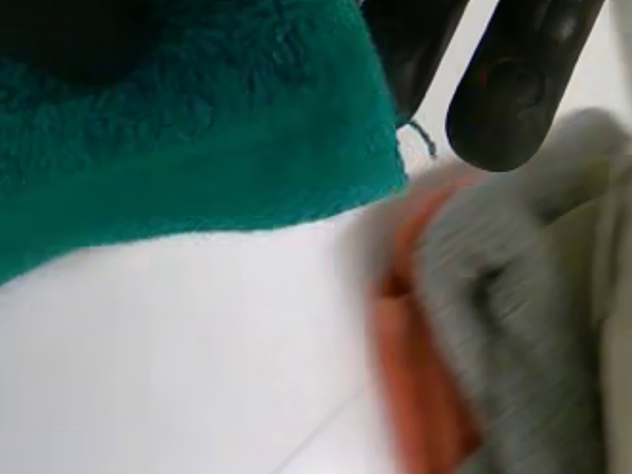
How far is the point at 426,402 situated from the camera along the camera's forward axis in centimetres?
32.9

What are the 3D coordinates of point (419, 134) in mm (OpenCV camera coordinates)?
(50, -50, 370)

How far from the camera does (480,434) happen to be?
31.9 cm

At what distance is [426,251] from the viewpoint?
272 millimetres

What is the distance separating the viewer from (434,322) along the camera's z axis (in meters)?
0.278

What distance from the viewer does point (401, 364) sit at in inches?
12.88

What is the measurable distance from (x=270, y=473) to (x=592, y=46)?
44.4 centimetres

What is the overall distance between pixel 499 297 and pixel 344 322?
7.9 cm

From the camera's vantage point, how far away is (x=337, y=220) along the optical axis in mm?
319

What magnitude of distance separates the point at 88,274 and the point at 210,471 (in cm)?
8.3

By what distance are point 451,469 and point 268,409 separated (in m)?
0.091

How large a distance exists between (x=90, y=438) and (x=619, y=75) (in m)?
0.550

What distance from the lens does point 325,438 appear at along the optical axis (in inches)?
12.15

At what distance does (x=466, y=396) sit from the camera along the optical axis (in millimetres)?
292

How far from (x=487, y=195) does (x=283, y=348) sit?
0.311ft

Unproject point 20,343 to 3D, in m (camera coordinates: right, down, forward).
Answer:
(-0.083, 0.030, 0.210)

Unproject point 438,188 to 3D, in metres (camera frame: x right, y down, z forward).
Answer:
(0.061, -0.025, 0.382)

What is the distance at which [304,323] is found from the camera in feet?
0.990
